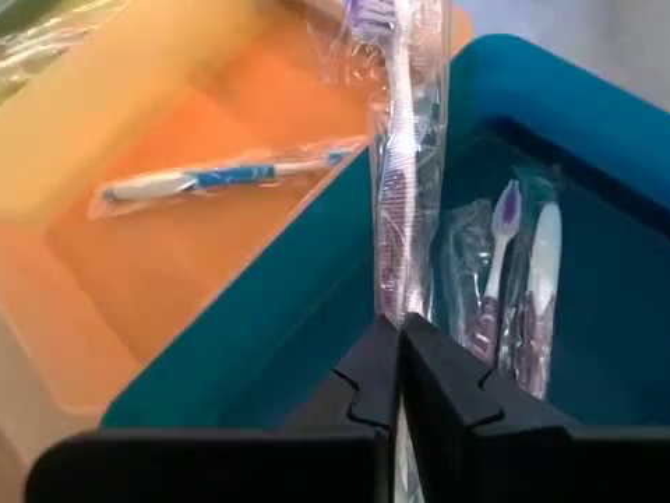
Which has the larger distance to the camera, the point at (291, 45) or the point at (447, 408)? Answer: The point at (291, 45).
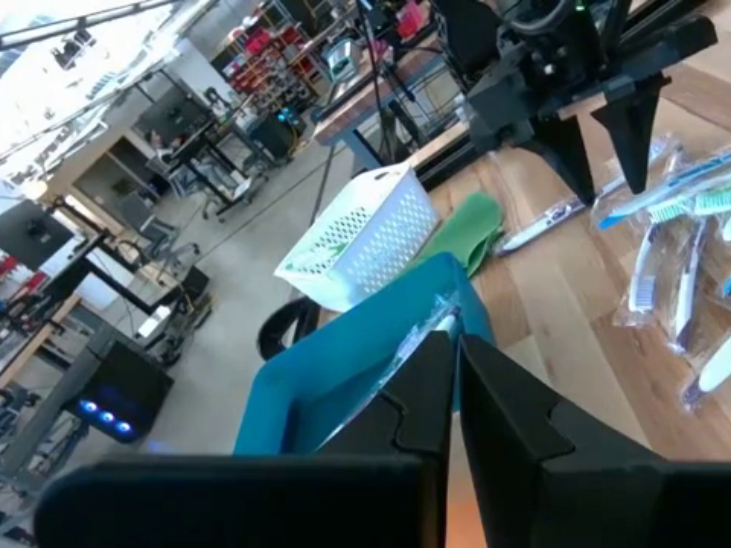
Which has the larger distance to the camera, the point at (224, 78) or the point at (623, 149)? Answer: The point at (224, 78).
